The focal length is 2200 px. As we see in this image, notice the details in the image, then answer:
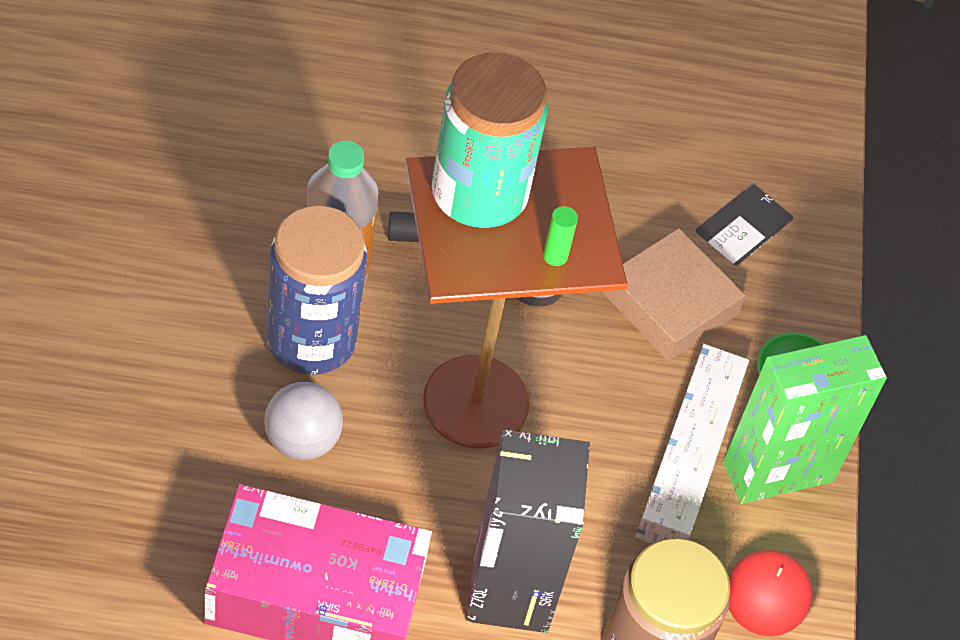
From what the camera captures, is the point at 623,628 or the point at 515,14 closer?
the point at 623,628

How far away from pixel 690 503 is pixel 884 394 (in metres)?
1.03

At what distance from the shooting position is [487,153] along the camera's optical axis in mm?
1618

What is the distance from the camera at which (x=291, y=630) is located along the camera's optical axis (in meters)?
1.77

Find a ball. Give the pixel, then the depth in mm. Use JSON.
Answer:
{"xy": [303, 421], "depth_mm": 1841}

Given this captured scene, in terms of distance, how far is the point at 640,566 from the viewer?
67.62 inches

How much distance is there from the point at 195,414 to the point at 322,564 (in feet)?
0.71

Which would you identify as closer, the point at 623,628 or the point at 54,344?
the point at 623,628

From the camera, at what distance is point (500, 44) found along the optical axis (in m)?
2.17

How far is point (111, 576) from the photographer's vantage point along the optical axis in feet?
5.95

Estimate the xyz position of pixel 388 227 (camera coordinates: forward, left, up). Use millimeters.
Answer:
(2028, 84, 85)

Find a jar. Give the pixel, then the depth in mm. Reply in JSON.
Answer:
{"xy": [315, 289], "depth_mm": 1826}

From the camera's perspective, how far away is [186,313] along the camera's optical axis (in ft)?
6.43

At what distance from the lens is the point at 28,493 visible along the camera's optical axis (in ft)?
6.05

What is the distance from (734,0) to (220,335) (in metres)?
0.66

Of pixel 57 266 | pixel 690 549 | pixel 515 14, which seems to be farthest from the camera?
pixel 515 14

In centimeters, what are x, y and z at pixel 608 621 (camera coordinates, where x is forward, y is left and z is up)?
(179.6, -10.5, -24.6)

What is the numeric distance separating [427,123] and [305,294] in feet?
1.11

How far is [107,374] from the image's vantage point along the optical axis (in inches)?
75.46
